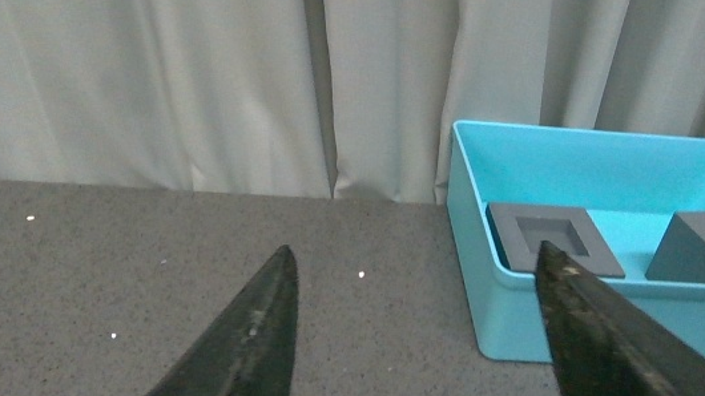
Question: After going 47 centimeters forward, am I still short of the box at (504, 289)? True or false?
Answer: False.

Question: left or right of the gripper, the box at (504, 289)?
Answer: Right.

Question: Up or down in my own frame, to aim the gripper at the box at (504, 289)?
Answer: Down.

